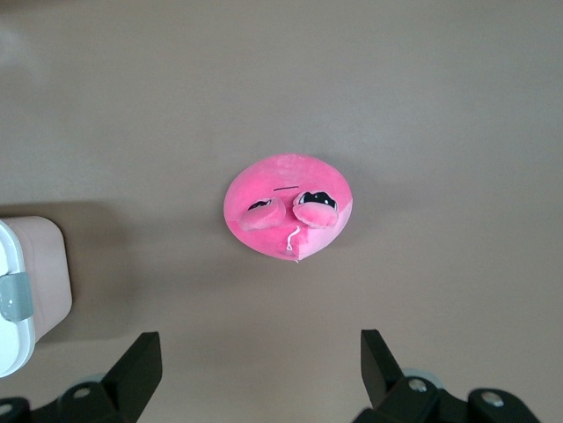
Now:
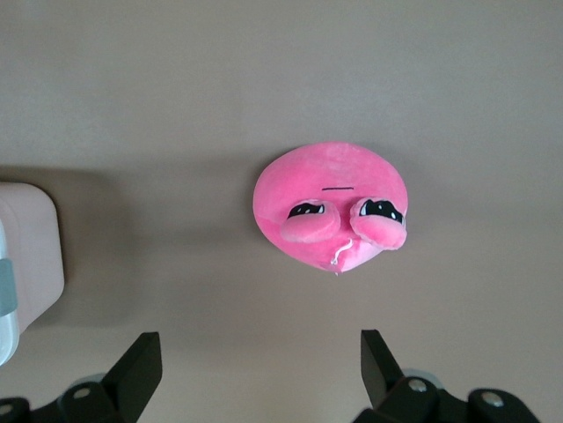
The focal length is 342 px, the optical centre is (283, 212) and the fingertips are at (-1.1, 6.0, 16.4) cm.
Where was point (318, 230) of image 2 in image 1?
[265, 216]
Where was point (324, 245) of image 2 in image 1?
[278, 234]
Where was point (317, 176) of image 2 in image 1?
[269, 181]
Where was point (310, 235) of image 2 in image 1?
[258, 221]
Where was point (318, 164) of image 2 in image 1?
[270, 171]
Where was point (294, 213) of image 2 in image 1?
[250, 209]
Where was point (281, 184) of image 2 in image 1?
[241, 190]
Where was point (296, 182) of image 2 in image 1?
[253, 187]
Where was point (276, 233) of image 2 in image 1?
[242, 230]
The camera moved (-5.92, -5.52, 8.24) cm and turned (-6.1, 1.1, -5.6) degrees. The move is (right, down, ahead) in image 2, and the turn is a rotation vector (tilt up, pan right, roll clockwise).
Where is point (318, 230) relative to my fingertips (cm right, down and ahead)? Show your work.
Same point in image 1: (265, 216)
Lens distortion: small
With the camera's turn undone = (265, 216) rotated by (6.1, -1.1, 5.6) degrees = (260, 177)
Shift in x = 260 - 318 = -58 px
Pixels from centre = 260 - 283 = -23 px
Depth = (focal length * move right - pixels from centre * move ahead) / shift = (342 * (-5.92) - (-23) * 8.24) / (-58) = (-2024.64 - (-189.52)) / (-58) = -1835.12 / (-58) = 31.6 cm
Right of the camera = (x - centre x) * depth / focal length = (318 - 283) * 31.6 / 342 = 3.2 cm
Down from the camera = (y - centre y) * depth / focal length = (230 - 212) * 31.6 / 342 = 1.7 cm
From the fingertips = (right, down, depth) - fingertips = (3.2, 1.7, 31.6) - (-1.1, 6.0, 16.4) = (4.3, -4.3, 15.2) cm
If I closed now, would that point be between the fingertips? no
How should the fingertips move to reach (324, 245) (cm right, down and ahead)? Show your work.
Same point in image 1: (278, 234)
Lens distortion: small
With the camera's turn undone = (278, 234) rotated by (6.1, -1.1, 5.6) degrees = (271, 197)
Shift in x = 271 - 324 = -53 px
Pixels from centre = 271 - 283 = -12 px
Depth = (focal length * move right - pixels from centre * move ahead) / shift = (342 * (-5.92) - (-12) * 8.24) / (-53) = (-2024.64 - (-98.88)) / (-53) = -1925.76 / (-53) = 36.3 cm
Right of the camera = (x - centre x) * depth / focal length = (324 - 283) * 36.3 / 342 = 4.4 cm
Down from the camera = (y - centre y) * depth / focal length = (245 - 212) * 36.3 / 342 = 3.5 cm
From the fingertips = (right, down, depth) - fingertips = (4.4, 3.5, 36.3) - (-1.1, 6.0, 16.4) = (5.5, -2.5, 19.9) cm
If I closed now, would that point be between the fingertips? no
